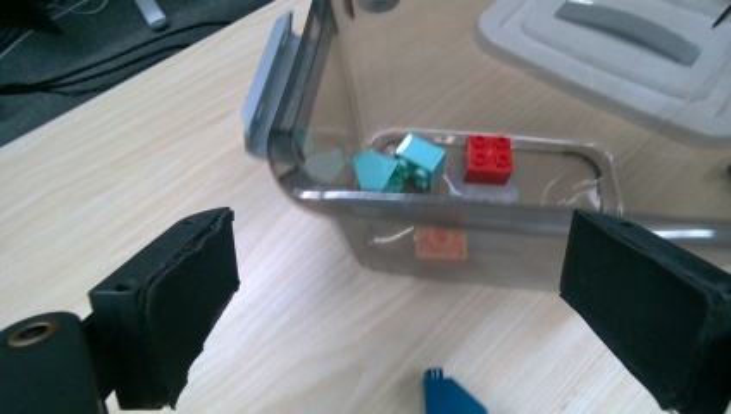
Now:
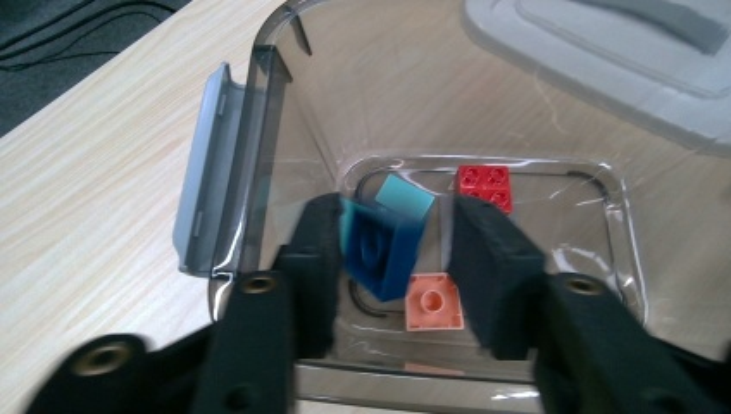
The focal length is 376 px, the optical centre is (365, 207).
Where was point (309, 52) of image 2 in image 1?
[352, 15]
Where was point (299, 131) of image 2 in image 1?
[338, 77]
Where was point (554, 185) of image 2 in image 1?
[552, 159]
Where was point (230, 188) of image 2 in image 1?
[288, 85]
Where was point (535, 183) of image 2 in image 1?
[535, 159]
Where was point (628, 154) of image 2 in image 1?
[618, 141]
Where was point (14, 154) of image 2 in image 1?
[89, 118]
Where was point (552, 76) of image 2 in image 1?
[551, 78]
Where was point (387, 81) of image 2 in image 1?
[409, 76]
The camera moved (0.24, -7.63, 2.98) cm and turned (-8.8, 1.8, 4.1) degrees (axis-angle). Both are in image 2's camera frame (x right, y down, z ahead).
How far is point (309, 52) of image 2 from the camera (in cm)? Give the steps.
Match in image 1: (352, 15)
Lens distortion: small
Corrected for the turn = (352, 15) rotated by (8.8, -1.8, -4.1) degrees = (321, -63)
Disparity in y = -63 − 52 = -115 px
Pixels from centre = -63 − 207 = -270 px
Depth = (focal length × move down − pixels from centre × move ahead) ÷ disparity = (376 × (-7.63) − (-270) × 2.98) ÷ (-115) = (-2868.88 − (-804.6)) ÷ (-115) = -2064.28 ÷ (-115) = 18.0 cm
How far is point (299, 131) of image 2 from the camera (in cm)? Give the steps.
Match in image 1: (338, 77)
Lens distortion: small
Corrected for the turn = (338, 77) rotated by (8.8, -1.8, -4.1) degrees = (312, 11)
Disparity in y = 11 − 131 = -120 px
Pixels from centre = 11 − 207 = -196 px
Depth = (focal length × move down − pixels from centre × move ahead) ÷ disparity = (376 × (-7.63) − (-196) × 2.98) ÷ (-120) = (-2868.88 − (-584.08)) ÷ (-120) = -2284.8 ÷ (-120) = 19.0 cm
